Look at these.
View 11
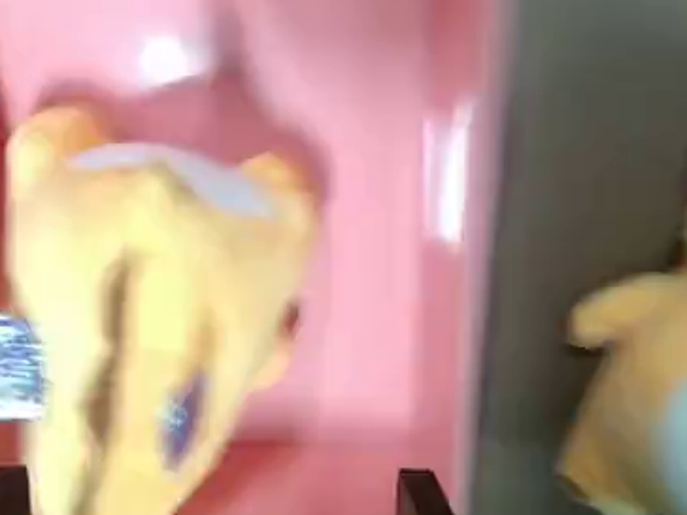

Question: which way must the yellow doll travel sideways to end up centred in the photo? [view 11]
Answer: right

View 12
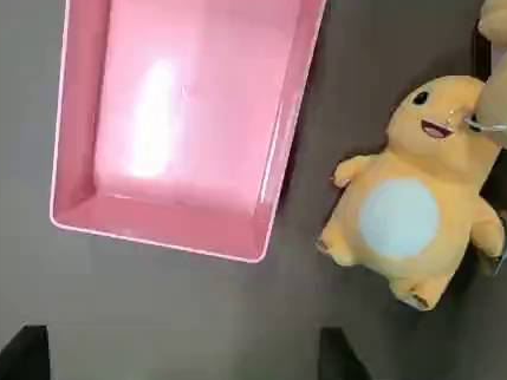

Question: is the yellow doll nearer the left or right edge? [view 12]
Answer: right

